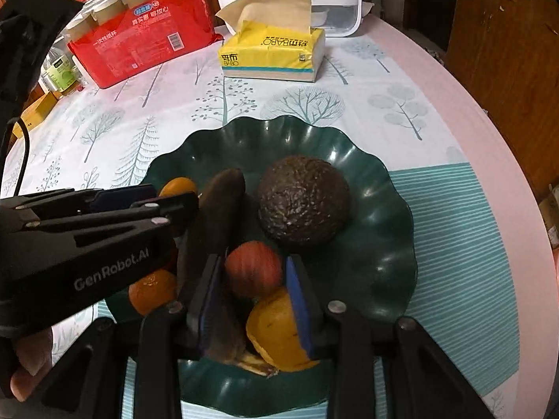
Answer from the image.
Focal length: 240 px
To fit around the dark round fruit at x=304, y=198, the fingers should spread 6 cm.
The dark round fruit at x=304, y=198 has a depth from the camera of 13 cm.
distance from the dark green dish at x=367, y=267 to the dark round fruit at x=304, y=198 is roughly 7 cm
